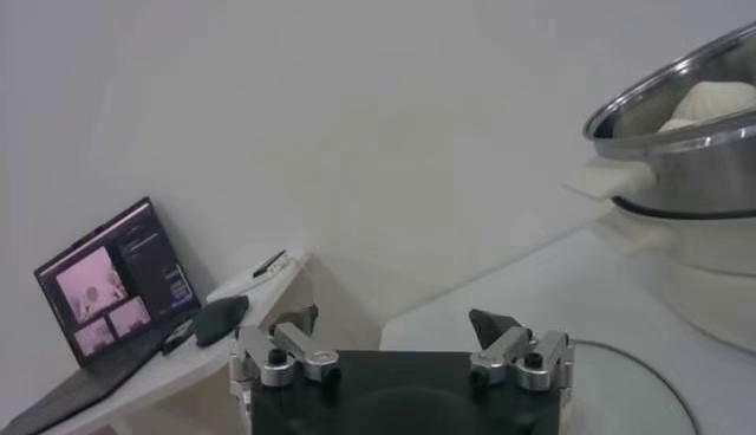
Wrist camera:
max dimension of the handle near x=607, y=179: 7.0 cm
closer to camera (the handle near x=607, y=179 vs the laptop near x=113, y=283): The handle
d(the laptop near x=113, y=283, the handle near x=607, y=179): 91.1 cm
